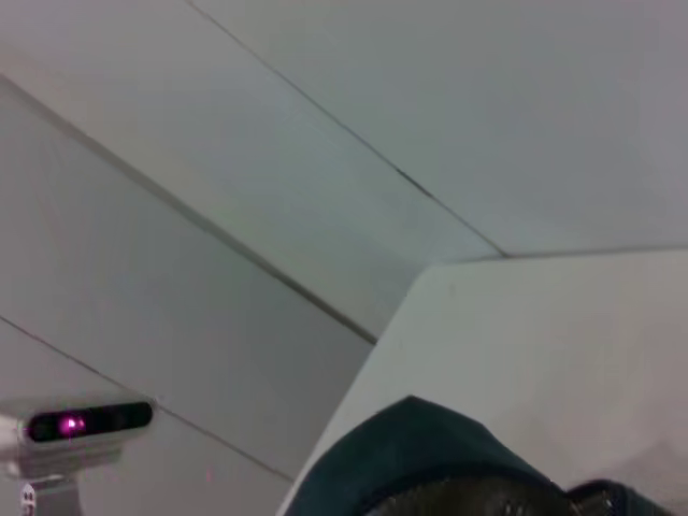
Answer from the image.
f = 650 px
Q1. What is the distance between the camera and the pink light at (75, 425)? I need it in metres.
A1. ~0.404 m.

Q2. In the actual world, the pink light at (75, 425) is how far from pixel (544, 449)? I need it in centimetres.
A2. ~30.8 cm.

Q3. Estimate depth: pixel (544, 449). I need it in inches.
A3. ~17.8 in.

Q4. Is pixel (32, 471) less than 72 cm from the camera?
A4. Yep.

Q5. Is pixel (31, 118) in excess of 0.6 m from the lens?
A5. Yep.

